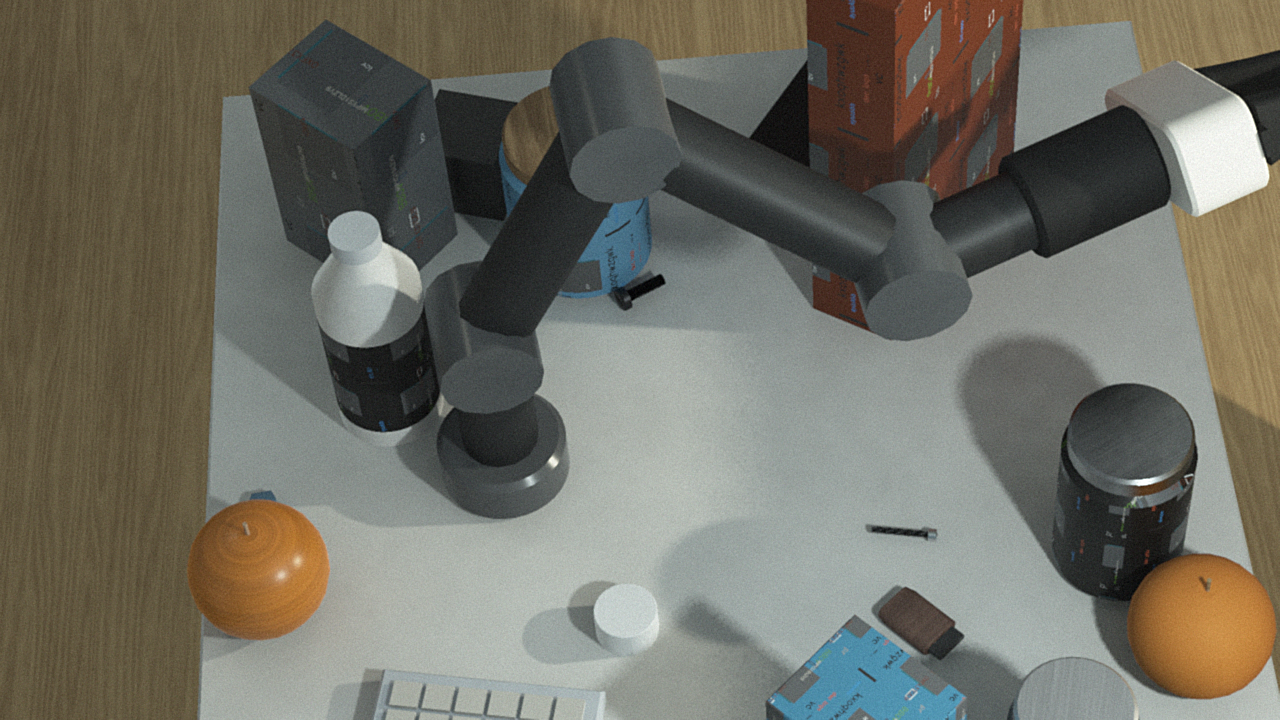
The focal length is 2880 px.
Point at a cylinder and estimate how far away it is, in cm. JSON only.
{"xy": [626, 619], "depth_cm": 166.3}
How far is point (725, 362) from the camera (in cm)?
179.6
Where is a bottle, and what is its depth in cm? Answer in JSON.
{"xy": [376, 335], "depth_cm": 168.5}
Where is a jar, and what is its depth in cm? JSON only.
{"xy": [1123, 488], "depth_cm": 158.2}
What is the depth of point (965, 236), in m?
1.555
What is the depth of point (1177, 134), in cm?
153.2
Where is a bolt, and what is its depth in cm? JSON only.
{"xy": [892, 531], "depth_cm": 170.6}
